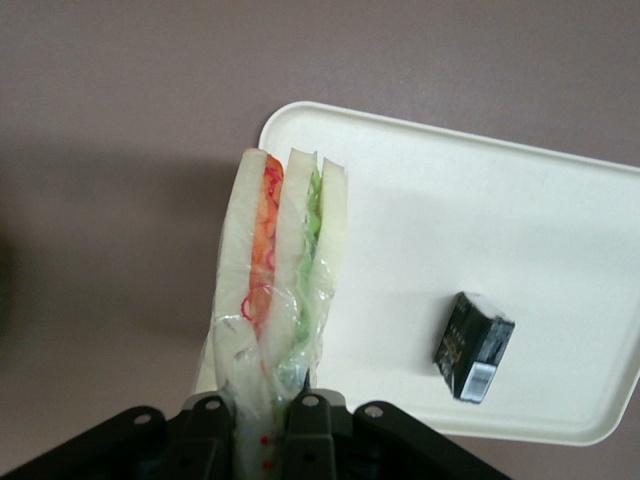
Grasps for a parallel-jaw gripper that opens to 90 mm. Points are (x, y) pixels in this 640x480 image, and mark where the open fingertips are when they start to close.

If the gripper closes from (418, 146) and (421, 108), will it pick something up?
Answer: Yes

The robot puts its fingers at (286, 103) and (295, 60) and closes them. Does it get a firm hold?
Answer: No

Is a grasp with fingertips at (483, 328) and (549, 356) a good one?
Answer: No

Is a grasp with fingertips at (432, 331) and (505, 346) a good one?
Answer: Yes

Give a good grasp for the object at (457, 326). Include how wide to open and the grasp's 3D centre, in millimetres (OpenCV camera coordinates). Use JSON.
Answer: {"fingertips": [[435, 382], [502, 302]], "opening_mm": 90, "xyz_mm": [123, 83, 328]}

